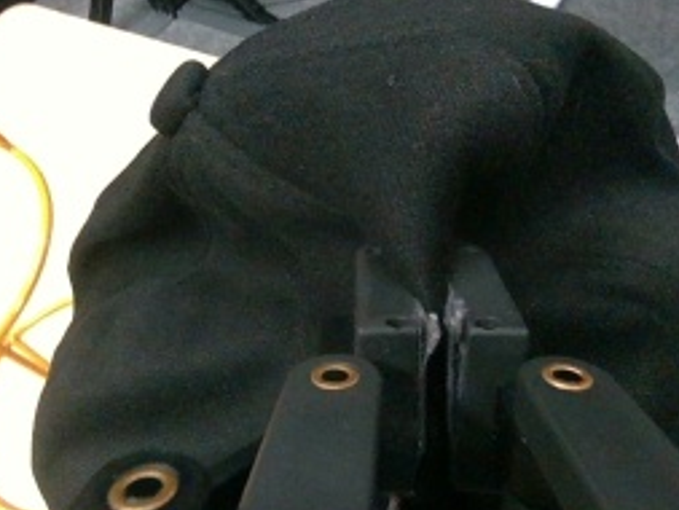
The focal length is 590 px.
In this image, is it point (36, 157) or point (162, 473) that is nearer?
point (162, 473)

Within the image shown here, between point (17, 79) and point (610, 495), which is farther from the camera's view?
point (17, 79)

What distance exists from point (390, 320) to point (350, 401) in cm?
1.8

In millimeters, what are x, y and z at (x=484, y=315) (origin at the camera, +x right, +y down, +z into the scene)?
(20, 8, 81)

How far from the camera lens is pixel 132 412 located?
0.140 metres

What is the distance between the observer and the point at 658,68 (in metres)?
1.292

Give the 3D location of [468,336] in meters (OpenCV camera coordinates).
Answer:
(0.017, 0.011, 0.078)

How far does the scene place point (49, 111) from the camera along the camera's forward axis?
563mm

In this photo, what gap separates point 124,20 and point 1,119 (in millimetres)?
1264

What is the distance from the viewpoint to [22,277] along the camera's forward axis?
0.467 meters

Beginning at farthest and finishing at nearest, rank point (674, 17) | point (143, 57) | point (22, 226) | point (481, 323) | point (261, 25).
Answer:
point (261, 25) → point (674, 17) → point (143, 57) → point (22, 226) → point (481, 323)

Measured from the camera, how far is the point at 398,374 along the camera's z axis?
82 millimetres

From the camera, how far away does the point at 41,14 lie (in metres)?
0.648

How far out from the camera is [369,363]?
7.6cm

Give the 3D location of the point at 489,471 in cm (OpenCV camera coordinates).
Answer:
(2.2, 3.1, 8.4)

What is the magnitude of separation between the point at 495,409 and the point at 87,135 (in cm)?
53.8

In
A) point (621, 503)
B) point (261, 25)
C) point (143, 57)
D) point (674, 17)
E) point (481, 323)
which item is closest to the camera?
point (621, 503)

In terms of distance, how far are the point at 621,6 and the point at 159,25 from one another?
1.218m

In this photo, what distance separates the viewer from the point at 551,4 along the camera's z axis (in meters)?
1.435

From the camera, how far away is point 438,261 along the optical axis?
97 millimetres

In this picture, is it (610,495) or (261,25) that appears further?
(261,25)

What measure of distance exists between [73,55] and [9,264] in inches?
9.76

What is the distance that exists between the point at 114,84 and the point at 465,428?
0.576m
